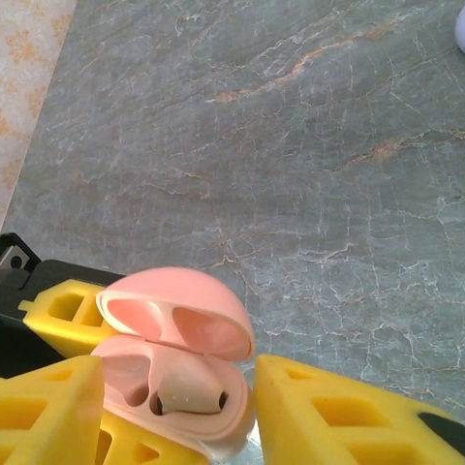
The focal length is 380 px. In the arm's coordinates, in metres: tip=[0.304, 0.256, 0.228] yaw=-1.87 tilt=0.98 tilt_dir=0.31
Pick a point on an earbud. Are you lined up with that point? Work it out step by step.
Earbud: at (191, 389)
Where the gripper would land if lowered vertically: (189, 370)
Offset right in the image ≈ 0.001 m
Offset up in the image ≈ -0.005 m
Image right, in the arm's axes = (cos(yaw), sin(yaw)) = (cos(-1.87), sin(-1.87)) = (-0.295, -0.956)
Image up, in the arm's axes = (-sin(yaw), cos(yaw)) = (0.956, -0.295)
Move = offset right × image right + offset up × image up = 0.001 × (-0.295, -0.956) + (-0.005) × (0.956, -0.295) = (-0.005, 0.001) m
Target = tip + move = (0.304, 0.256) + (-0.005, 0.001) = (0.299, 0.257) m
Length of the move = √((-0.005)² + 0.001²) = 0.005 m
Lined up (within 0.02 m)? 0.005 < 0.02, so yes
